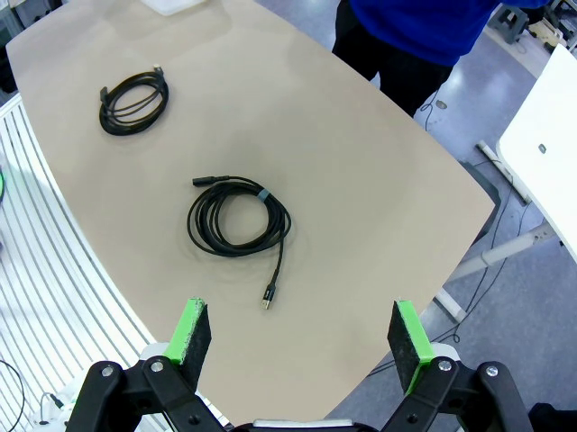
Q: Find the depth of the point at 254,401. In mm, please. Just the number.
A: 395
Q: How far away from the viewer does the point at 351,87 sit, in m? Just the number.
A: 0.608
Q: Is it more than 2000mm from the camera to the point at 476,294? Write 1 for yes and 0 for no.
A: 0
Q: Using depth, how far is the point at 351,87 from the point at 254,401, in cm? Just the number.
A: 58.1
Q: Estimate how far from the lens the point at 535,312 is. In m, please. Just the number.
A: 1.431
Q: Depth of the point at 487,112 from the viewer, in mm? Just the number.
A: 1929
